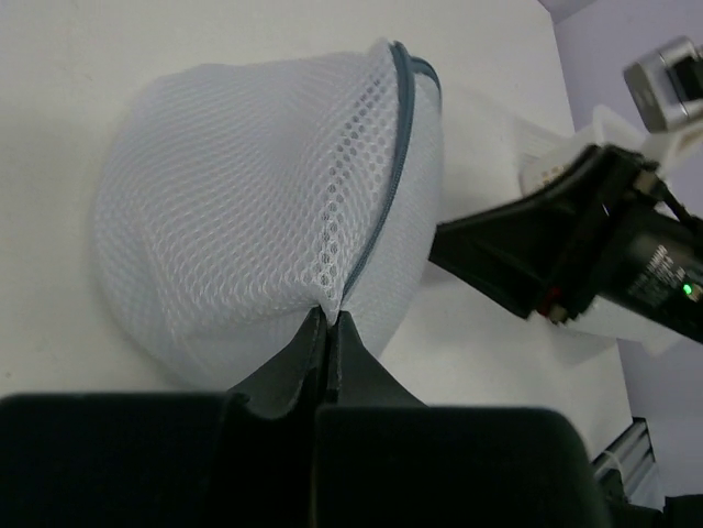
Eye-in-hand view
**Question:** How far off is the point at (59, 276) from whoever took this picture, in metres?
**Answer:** 0.181 metres

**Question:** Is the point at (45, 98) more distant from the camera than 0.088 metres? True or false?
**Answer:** true

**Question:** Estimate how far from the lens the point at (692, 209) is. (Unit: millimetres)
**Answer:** 646 millimetres

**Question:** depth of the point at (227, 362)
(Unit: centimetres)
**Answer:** 17.5 centimetres

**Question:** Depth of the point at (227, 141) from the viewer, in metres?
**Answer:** 0.177 metres

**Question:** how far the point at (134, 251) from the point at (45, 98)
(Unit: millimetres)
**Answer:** 86 millimetres

